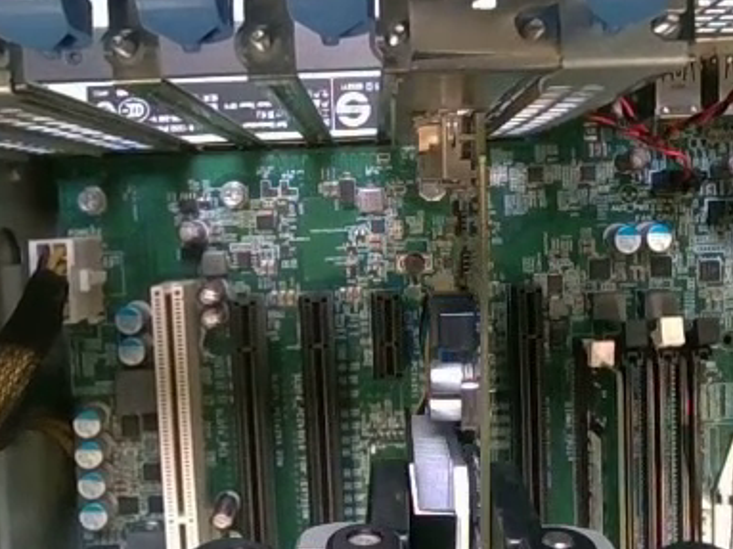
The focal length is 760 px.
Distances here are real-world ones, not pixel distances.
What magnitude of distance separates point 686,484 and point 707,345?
0.157ft

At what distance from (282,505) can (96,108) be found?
13.5cm

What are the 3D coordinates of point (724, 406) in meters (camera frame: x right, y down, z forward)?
(0.109, 0.040, 0.226)

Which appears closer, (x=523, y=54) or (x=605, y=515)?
(x=523, y=54)

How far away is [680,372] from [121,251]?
0.557ft

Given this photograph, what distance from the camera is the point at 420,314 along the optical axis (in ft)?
0.734

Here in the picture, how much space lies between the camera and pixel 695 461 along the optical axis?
0.734 ft

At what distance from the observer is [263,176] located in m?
0.222

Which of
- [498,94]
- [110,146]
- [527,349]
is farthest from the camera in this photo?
[527,349]

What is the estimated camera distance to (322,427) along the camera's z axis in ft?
0.739

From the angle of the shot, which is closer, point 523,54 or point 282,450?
point 523,54

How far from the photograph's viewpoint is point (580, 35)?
111 mm

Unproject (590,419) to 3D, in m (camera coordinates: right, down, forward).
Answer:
(0.067, 0.044, 0.225)

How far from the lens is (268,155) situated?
0.728 ft

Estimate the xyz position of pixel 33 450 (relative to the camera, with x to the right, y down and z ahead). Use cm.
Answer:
(-9.4, 5.0, 21.5)

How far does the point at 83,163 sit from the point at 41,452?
84 mm

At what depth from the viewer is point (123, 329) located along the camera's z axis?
22.0 centimetres

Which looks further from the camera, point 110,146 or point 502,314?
point 502,314

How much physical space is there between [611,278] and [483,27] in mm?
131

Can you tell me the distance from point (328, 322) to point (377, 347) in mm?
16

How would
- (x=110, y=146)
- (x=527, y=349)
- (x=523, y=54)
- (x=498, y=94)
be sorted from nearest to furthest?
(x=523, y=54)
(x=498, y=94)
(x=110, y=146)
(x=527, y=349)

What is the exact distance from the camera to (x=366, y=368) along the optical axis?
22.6 centimetres

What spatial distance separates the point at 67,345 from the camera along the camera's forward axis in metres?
0.225
